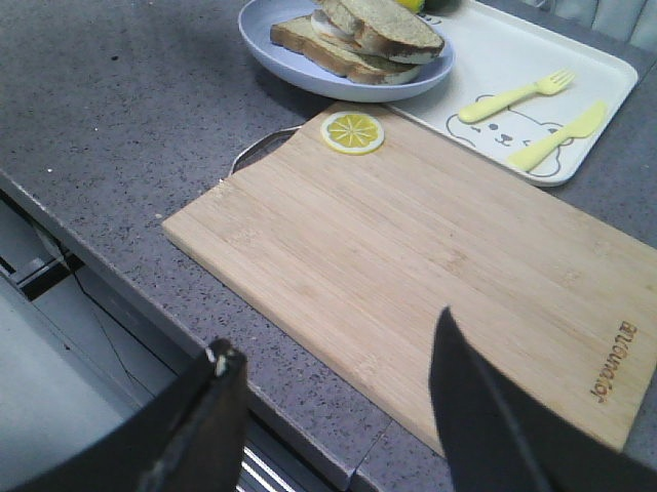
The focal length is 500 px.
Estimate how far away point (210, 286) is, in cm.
36.6
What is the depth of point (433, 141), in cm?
46.2
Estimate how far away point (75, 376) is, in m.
1.195
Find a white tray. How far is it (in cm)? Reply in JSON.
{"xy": [505, 51], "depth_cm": 59.9}
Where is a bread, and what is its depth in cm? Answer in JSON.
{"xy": [295, 35], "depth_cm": 51.7}
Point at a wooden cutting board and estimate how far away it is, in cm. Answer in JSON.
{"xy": [350, 250], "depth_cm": 37.5}
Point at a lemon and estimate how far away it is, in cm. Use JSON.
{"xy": [352, 132], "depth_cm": 45.7}
